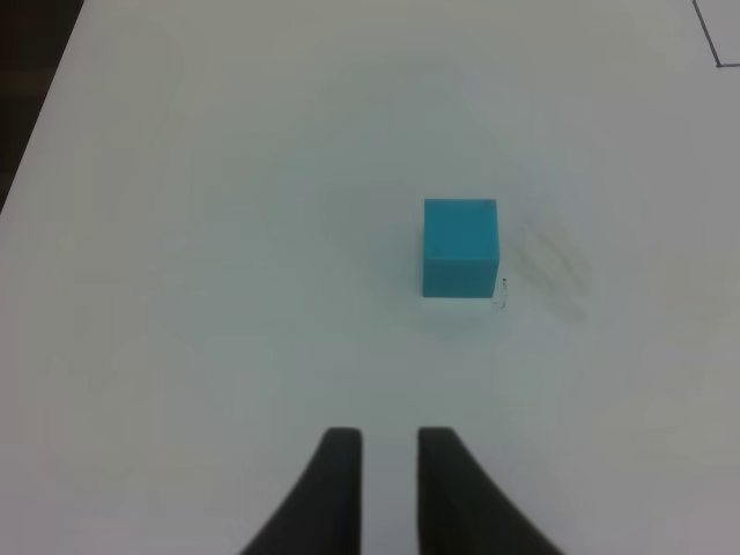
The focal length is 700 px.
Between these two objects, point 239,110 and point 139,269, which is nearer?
point 139,269

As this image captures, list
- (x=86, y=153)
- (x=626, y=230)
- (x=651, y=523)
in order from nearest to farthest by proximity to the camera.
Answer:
(x=651, y=523) → (x=626, y=230) → (x=86, y=153)

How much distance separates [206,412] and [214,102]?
0.758ft

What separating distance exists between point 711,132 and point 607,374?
185 millimetres

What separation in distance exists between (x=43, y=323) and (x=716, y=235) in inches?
15.44

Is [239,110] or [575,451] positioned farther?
[239,110]

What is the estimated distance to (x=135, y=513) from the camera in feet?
1.148

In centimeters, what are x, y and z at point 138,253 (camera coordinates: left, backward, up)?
(14.1, -43.3, 1.2)

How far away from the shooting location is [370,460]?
354mm

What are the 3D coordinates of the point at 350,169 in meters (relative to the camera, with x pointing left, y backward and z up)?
(0.012, -0.456, 0.068)

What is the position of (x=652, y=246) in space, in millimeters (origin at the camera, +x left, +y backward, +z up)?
(-163, -407, 15)

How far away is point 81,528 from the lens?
349 millimetres

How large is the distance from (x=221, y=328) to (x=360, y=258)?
0.091m

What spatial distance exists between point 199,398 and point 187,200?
0.450 ft

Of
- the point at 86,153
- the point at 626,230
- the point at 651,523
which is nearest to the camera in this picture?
the point at 651,523

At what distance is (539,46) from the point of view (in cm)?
50.0

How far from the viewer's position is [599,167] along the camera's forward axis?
0.440 meters

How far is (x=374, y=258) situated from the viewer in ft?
1.374

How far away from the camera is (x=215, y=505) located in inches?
13.73

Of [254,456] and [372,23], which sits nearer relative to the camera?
[254,456]

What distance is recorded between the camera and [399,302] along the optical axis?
401mm

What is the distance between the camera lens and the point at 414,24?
52.4 cm

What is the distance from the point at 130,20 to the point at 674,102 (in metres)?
0.405
